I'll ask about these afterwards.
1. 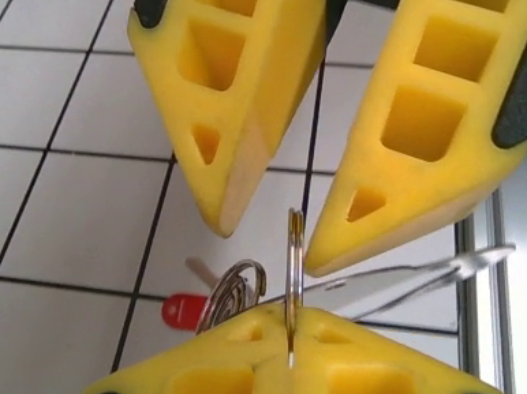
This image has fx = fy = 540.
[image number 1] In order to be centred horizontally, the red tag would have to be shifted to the right.
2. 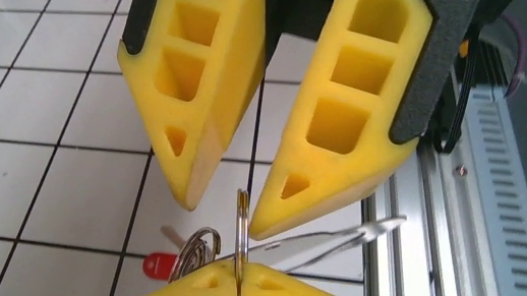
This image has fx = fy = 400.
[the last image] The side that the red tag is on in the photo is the left.
